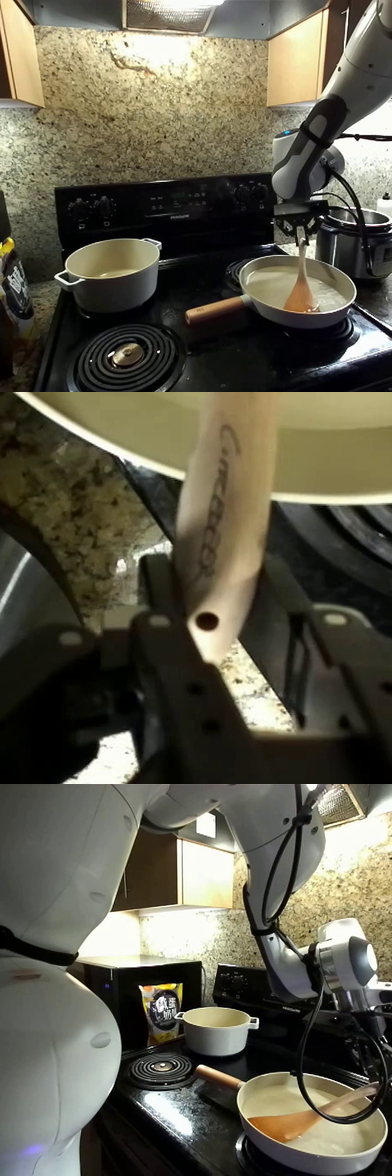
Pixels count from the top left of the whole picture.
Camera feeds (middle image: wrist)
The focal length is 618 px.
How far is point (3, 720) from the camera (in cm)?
9.7
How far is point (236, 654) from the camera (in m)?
0.401
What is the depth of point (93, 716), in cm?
12.1
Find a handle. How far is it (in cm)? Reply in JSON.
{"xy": [231, 479], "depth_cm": 14.9}
